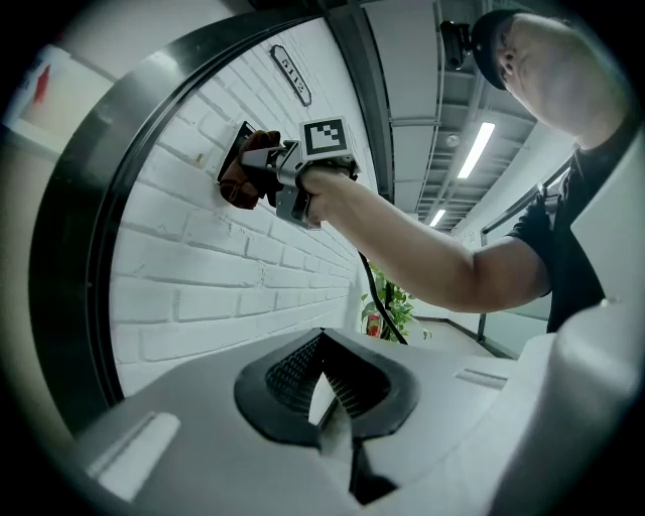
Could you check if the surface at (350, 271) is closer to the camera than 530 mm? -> No
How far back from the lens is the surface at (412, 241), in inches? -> 6.7
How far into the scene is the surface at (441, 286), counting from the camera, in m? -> 0.171
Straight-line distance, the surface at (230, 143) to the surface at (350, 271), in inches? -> 42.7
